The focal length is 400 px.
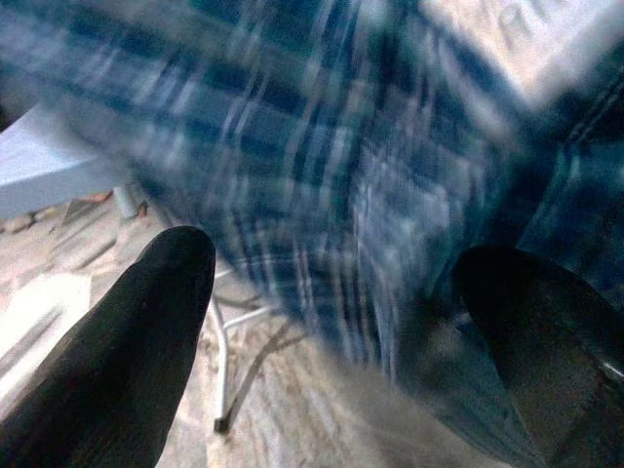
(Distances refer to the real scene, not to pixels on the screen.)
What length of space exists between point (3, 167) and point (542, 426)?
0.64 metres

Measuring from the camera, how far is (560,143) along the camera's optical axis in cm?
8.3

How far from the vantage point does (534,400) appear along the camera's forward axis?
0.222 feet

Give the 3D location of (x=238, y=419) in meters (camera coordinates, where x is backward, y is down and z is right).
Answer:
(-0.940, 0.449, -0.183)

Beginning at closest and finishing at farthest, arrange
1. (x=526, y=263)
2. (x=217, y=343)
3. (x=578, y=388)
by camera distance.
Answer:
(x=578, y=388) < (x=526, y=263) < (x=217, y=343)

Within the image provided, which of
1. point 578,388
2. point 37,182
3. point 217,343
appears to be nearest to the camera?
point 578,388

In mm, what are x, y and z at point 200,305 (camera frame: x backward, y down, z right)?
(-82, 15, -24)

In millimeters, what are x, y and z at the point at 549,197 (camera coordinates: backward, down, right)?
(-91, -8, 55)

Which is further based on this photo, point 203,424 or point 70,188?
point 203,424

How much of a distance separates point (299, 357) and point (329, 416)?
0.607ft

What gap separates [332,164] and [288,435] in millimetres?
927

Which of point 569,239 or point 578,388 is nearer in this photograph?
point 578,388

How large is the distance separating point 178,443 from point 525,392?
3.380 feet

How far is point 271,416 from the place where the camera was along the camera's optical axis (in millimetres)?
933

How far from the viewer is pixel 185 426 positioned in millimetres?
948

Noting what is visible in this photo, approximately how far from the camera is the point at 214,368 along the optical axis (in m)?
1.07

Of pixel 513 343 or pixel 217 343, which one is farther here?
pixel 217 343

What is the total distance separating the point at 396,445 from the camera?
0.84m

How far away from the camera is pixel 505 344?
77 mm

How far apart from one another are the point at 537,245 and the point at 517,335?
0.03m

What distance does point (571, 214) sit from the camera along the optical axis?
92mm

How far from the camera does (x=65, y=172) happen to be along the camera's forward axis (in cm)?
46.8
